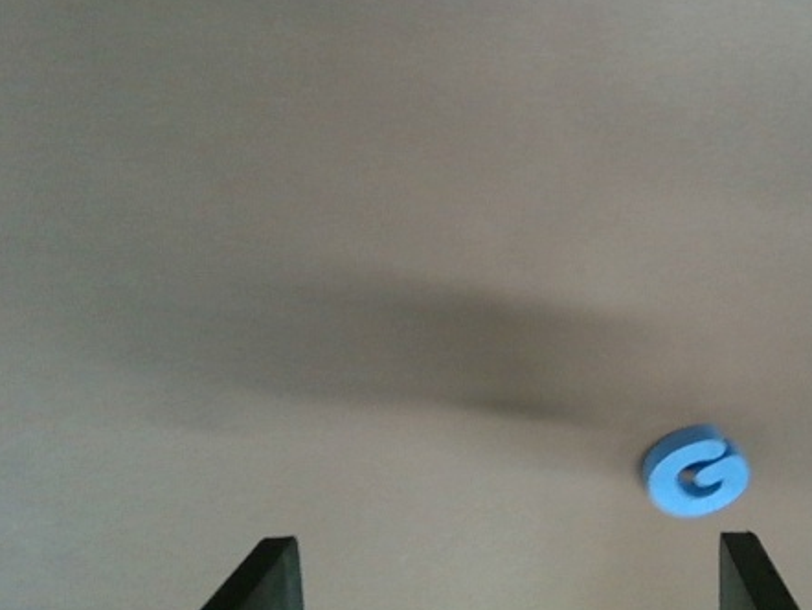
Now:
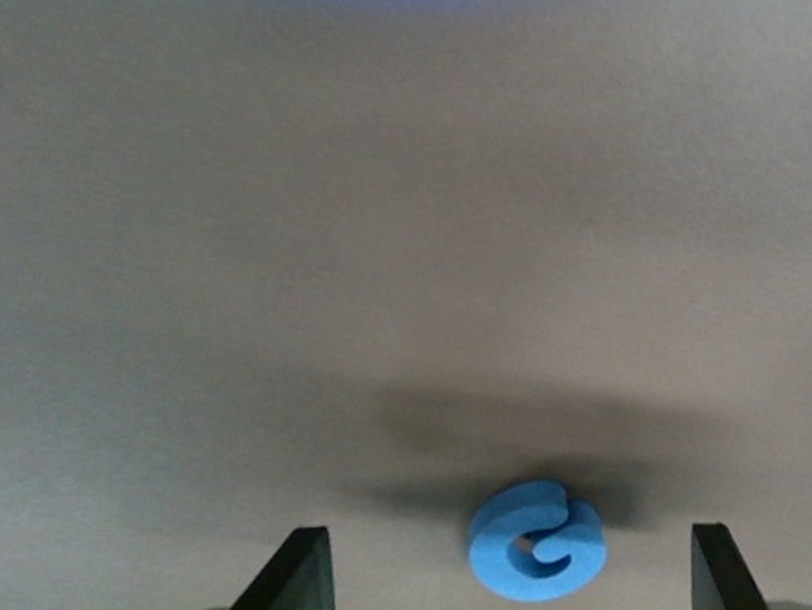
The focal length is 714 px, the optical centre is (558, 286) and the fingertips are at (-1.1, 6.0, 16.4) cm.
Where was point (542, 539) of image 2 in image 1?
[703, 468]
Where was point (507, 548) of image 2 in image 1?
[676, 476]
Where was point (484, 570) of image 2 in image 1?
[658, 493]
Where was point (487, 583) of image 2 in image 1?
[659, 504]
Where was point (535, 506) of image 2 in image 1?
[702, 442]
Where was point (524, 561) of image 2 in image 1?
[687, 485]
